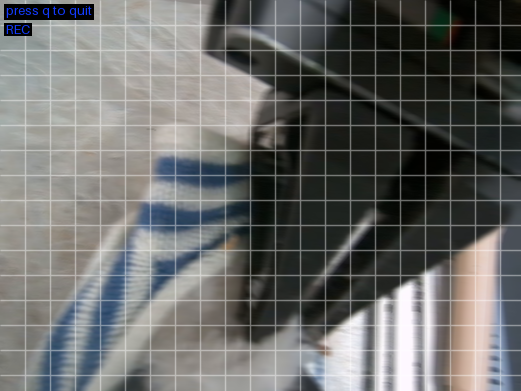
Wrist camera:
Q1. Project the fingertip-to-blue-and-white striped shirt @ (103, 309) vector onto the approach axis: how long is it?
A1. roughly 0.8 cm

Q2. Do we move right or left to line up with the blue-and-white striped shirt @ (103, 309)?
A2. left

